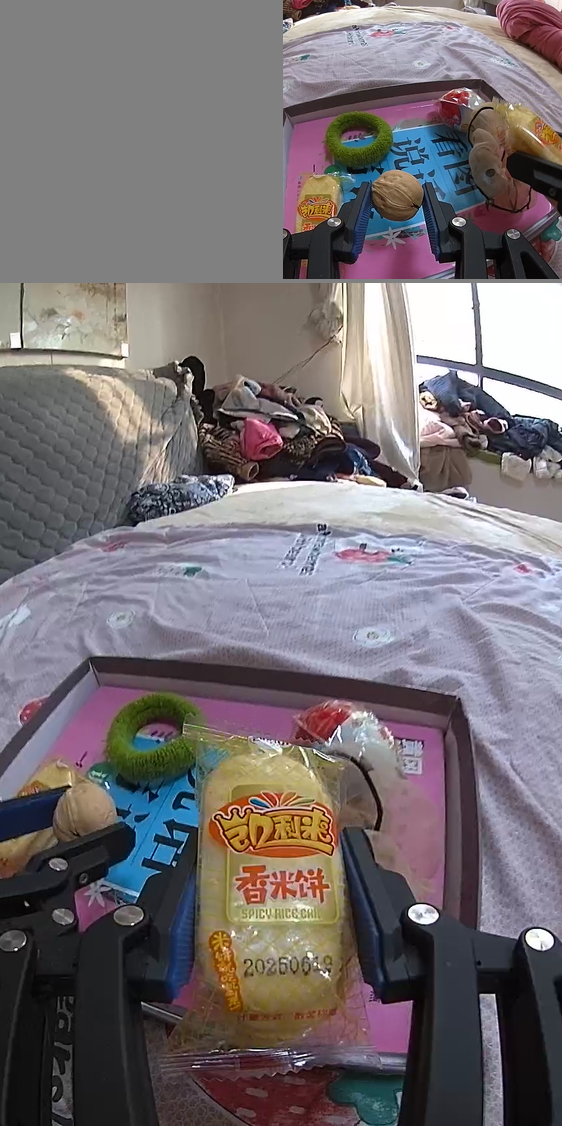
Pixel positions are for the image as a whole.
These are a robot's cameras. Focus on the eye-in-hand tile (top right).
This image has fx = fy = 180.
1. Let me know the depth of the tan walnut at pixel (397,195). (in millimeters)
The camera is 101 mm from the tan walnut at pixel (397,195).
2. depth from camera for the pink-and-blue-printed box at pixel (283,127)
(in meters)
It's 0.20 m away.
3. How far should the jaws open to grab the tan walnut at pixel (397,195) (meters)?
Probably around 0.03 m.
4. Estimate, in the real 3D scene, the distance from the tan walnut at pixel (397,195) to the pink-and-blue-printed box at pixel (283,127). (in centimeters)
Somewhere around 18 cm.
